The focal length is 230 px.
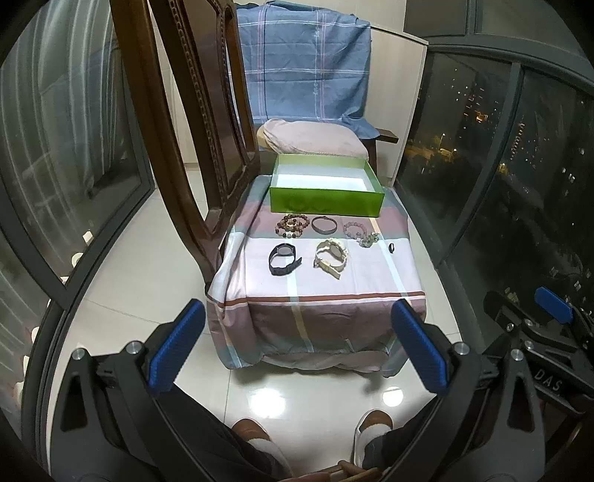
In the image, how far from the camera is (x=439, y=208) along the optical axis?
1043 mm

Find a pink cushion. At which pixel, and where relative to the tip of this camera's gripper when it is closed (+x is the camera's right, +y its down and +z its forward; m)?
(312, 142), offset (0.052, -0.342, 0.586)

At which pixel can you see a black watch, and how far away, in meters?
(283, 259), 0.443 meters

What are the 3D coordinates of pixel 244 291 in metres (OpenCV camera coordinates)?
(-0.091, 0.098, 0.383)

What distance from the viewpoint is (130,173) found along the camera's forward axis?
111.9cm

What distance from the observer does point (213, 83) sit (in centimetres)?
32.3

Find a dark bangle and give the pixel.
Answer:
(324, 224)

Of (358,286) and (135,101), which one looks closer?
(135,101)

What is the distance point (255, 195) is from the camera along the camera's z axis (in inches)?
22.16

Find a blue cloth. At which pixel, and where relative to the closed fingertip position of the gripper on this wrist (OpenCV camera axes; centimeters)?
(304, 62), offset (4.5, -98.1, 85.9)

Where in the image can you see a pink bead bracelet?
(354,229)

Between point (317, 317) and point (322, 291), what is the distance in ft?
0.166

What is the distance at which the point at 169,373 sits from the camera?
0.065 metres

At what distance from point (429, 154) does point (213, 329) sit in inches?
53.30

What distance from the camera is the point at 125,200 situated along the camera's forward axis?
41.06 inches

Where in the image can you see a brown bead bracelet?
(292, 225)

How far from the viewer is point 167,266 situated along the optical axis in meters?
0.898

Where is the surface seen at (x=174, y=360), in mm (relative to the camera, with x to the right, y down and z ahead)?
(-49, 51, 72)

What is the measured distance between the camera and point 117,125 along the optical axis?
93.1 centimetres

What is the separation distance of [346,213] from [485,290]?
2.261 ft

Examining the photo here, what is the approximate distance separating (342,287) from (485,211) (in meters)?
0.764

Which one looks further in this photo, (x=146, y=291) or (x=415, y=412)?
(x=146, y=291)

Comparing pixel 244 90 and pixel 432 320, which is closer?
pixel 244 90
